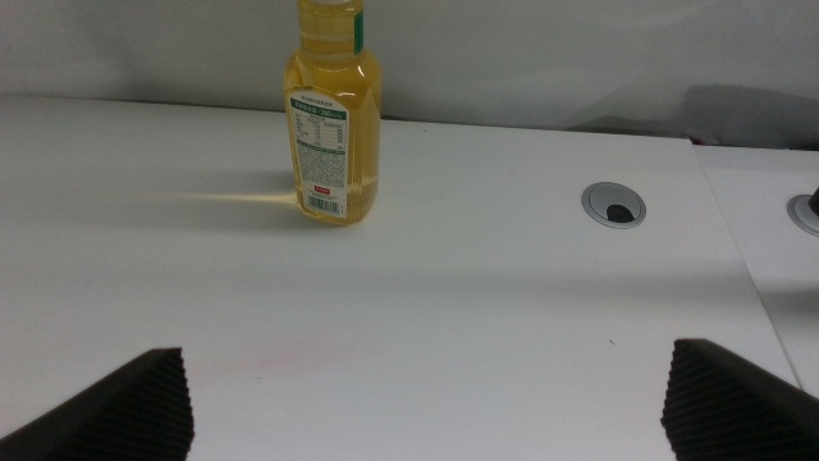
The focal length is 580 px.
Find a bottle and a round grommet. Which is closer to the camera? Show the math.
Bottle: pixel (334, 69), depth ≈ 37.3 cm
Round grommet: pixel (612, 202), depth ≈ 51.1 cm
Depths: 37.3 < 51.1
Answer: bottle
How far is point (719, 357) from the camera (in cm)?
10.4
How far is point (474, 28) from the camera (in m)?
0.522
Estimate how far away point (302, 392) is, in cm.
37.7
